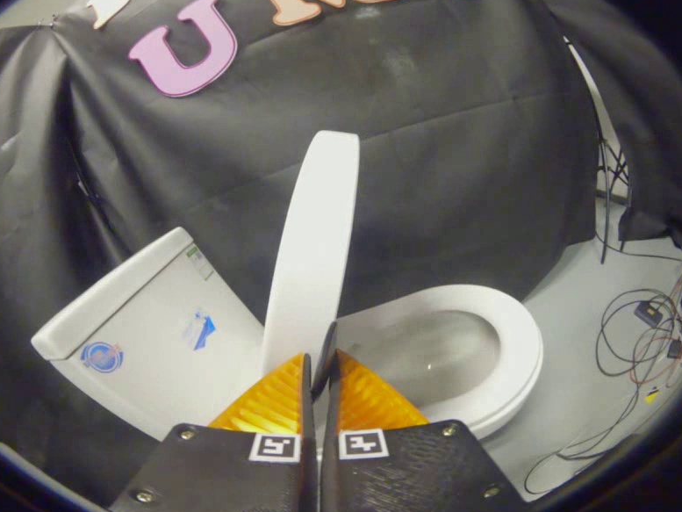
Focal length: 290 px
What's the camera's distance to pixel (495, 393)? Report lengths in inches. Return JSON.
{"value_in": 11.7}
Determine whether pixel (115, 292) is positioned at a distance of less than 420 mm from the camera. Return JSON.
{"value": true}
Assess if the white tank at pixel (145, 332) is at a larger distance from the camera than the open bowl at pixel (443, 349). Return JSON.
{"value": false}
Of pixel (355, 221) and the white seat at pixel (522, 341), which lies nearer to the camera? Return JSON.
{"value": "white seat at pixel (522, 341)"}
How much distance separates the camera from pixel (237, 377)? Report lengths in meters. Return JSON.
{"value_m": 0.417}
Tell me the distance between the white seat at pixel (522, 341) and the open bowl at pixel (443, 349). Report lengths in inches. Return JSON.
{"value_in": 5.5}
